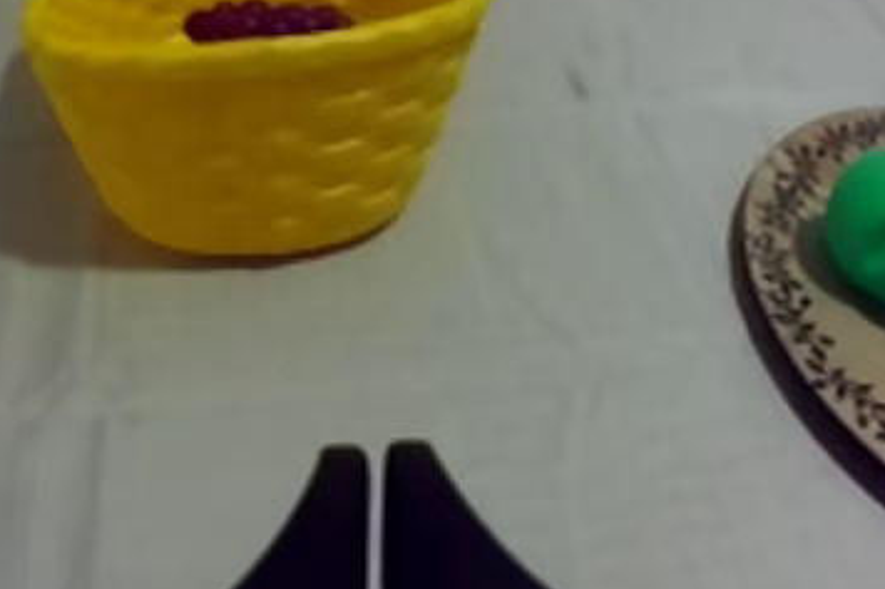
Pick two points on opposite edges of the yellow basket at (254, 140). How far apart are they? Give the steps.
Physical size ≈ 17.2 cm
Opposite edges: (28, 52), (466, 52)
Size in pixels = 466 - 28 = 438 px
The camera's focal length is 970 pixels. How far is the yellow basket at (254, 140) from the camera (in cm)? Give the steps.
Depth = focal length · physical size / size in pixels = 970 · 17.2 / 438 = 38.1 cm
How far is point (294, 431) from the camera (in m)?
0.36
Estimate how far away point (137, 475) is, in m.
0.34
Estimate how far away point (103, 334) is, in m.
0.39
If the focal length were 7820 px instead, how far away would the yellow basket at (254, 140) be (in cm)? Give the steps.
Depth = focal length · physical size / size in pixels = 7820 · 17.2 / 438 = 307.1 cm
